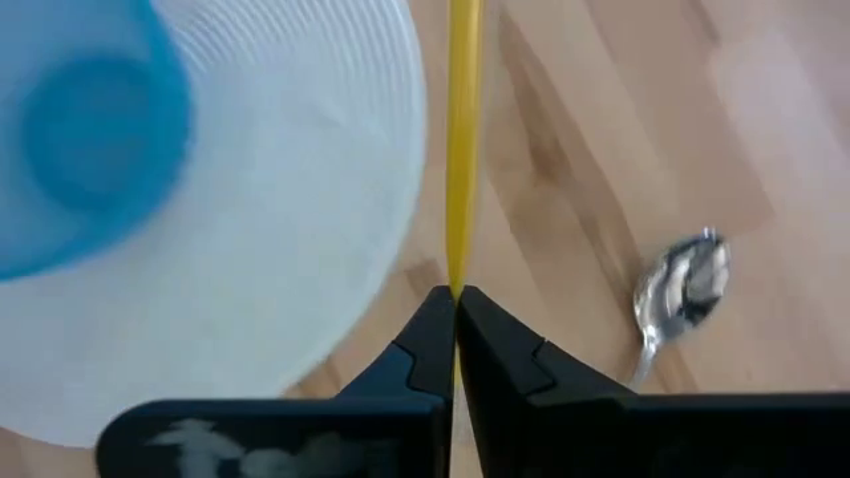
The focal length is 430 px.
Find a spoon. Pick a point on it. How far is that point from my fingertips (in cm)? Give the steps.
Where the fingertips would meet: at (465, 309), depth ~ 10.9 cm
Spoon: at (679, 295), depth ~ 22.4 cm
Forward = object depth - fingertip depth = 22.4 - 10.9 = 11.5 cm
Right of the fingertips ~ 12.3 cm
Down from the fingertips ~ 1.2 cm
Total distance = sqrt(forward**2 + right**2 + down**2) = sqrt(11.5**2 + 12.3**2 + 1.2**2) = 16.9 cm
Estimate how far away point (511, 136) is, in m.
0.243
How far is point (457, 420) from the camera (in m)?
0.240
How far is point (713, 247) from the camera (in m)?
0.217
